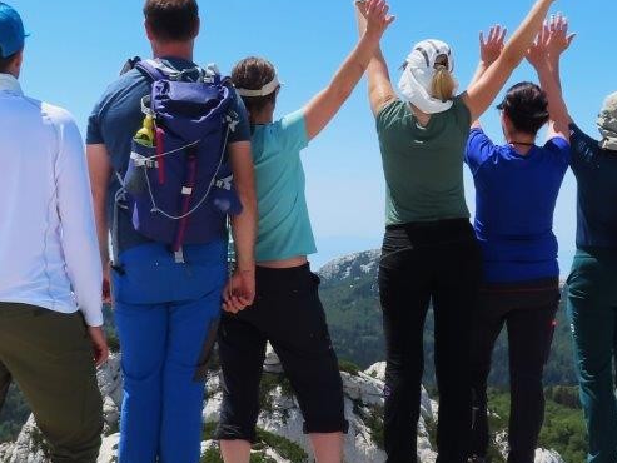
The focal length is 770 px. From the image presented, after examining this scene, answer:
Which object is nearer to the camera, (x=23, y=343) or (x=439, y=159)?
(x=23, y=343)

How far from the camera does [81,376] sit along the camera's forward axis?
634 cm

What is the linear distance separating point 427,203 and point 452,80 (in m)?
1.33

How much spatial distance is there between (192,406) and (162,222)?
1821 mm

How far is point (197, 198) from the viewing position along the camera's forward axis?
22.0ft

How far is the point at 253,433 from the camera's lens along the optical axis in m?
8.52

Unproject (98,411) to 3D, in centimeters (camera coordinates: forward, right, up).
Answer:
(664, -180, -154)

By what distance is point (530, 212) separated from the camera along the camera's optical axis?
9180 millimetres

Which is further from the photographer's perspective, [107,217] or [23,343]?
[107,217]

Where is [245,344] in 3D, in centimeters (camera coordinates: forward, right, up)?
(796, -65, -117)

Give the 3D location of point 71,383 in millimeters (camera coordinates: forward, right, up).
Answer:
(6291, -1923, -1233)

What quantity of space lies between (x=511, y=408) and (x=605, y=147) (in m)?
3.59

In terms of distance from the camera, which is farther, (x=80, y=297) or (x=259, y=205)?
(x=259, y=205)

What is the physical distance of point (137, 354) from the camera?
7132 mm

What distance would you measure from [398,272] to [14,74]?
14.1ft

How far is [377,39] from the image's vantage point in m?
7.73

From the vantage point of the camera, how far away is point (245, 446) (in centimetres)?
840

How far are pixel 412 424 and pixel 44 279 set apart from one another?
15.5 feet

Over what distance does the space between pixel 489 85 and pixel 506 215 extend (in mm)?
1709

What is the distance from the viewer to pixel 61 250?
245 inches

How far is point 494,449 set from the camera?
55904 millimetres
